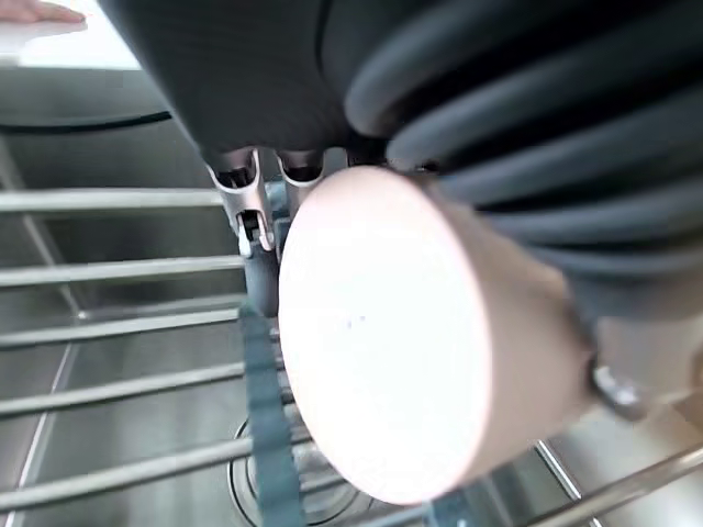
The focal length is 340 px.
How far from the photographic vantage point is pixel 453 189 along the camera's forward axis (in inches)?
2.71

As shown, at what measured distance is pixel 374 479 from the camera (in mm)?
105

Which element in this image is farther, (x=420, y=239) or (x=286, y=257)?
(x=286, y=257)

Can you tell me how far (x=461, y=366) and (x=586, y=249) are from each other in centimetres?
3.5

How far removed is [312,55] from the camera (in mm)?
62

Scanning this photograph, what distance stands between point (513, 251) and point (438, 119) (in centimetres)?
3.9

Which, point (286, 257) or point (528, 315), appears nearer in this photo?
point (528, 315)

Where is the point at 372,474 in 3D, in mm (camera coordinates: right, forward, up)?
(5, 105, -58)

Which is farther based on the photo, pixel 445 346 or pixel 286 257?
pixel 286 257

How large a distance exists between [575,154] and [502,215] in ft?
0.053

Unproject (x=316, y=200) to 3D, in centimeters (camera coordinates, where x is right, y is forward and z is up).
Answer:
(-1.3, 11.0, 2.7)

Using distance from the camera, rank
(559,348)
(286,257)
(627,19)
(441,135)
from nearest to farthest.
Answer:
(627,19), (441,135), (559,348), (286,257)

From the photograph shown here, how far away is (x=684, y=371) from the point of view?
0.070 m

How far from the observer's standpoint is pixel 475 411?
0.265 feet

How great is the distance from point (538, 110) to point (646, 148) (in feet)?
0.051

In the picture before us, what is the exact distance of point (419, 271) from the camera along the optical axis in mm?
82

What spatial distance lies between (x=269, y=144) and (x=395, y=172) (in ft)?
0.107

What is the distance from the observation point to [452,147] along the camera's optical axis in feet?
0.208

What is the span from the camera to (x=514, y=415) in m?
0.084

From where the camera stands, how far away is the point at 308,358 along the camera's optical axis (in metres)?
0.127

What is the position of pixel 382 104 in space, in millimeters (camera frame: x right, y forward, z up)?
(5, 63, 33)

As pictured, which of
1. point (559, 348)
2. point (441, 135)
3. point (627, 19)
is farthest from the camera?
point (559, 348)
